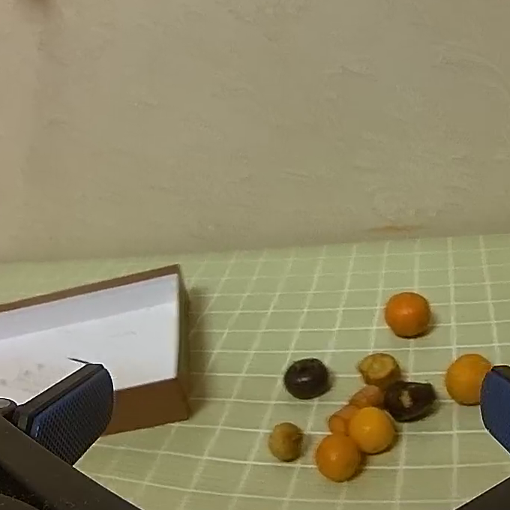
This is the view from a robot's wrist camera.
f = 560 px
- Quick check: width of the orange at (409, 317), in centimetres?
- ~4.2 cm
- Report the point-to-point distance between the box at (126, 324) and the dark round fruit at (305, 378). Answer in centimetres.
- ~25.3 cm
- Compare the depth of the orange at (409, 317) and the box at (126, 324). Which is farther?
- The box
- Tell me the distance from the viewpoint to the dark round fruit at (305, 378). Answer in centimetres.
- ~45.2 cm
